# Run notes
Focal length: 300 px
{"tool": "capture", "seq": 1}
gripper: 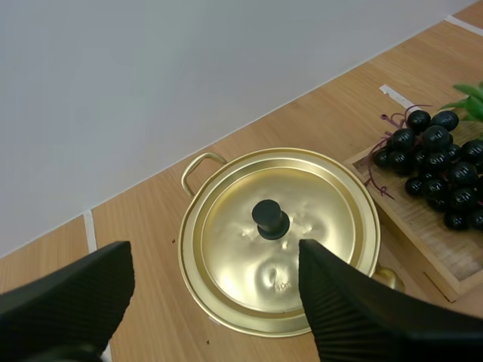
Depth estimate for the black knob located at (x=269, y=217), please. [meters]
0.228m
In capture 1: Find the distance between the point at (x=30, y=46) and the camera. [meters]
0.257m
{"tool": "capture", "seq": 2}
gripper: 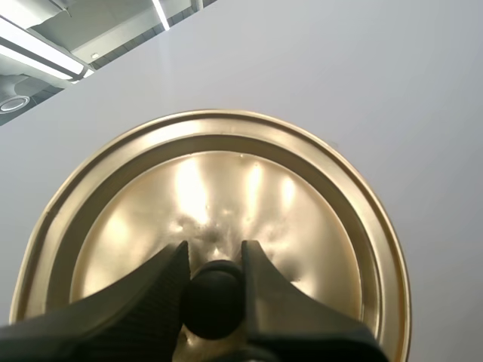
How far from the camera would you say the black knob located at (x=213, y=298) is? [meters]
0.110m
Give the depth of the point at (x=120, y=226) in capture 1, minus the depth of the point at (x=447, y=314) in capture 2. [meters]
0.131m
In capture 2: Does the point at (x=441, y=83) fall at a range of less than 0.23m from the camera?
no
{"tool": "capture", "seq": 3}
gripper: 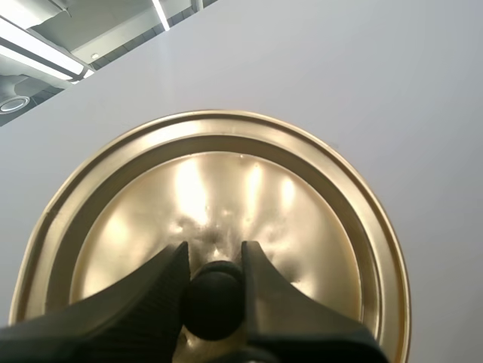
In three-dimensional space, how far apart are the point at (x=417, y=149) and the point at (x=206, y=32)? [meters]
0.274m
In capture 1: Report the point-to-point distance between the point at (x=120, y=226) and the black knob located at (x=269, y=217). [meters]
0.249m
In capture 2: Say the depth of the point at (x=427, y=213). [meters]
0.282m
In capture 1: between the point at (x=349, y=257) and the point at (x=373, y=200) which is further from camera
the point at (x=373, y=200)
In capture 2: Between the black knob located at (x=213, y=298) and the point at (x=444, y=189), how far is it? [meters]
0.278m
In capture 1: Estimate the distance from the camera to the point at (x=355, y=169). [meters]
0.317m
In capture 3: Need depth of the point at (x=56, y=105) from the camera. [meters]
0.329m
